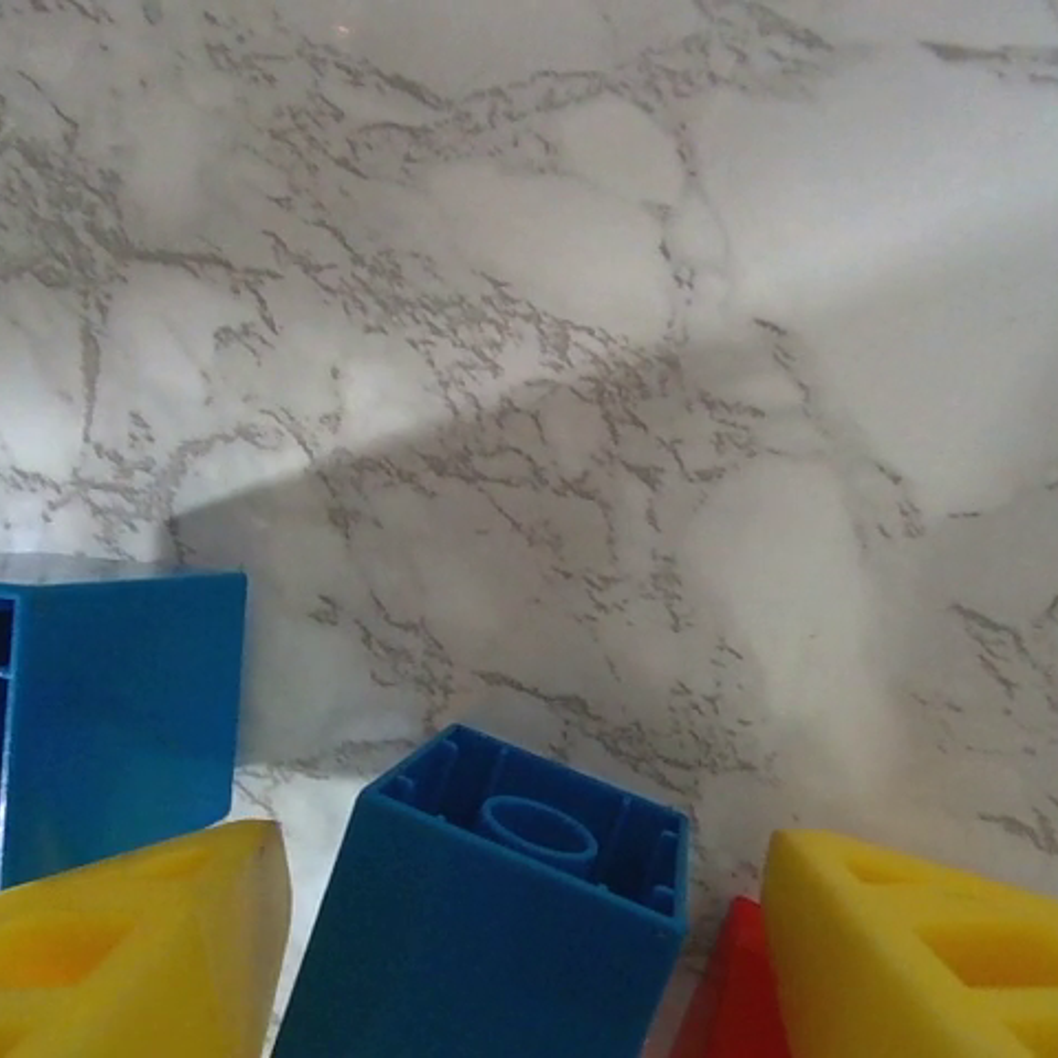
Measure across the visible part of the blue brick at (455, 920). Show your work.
Actual span: about 3.1 cm
Endpoints: (332, 879), (662, 989)
Apparent span = sqrt((662 - 332)^2 + (989 - 879)^2) = 348 px
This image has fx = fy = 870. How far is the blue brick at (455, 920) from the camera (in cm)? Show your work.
Distance from the camera = focal length * actual span / apparent span = 870 * 3.1 / 348 = 7.8 cm
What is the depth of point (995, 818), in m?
0.098
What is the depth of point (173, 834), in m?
0.101
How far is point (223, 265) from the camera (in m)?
0.118
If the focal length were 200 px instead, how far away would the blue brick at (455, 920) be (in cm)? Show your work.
Distance from the camera = focal length * actual span / apparent span = 200 * 3.1 / 348 = 1.8 cm
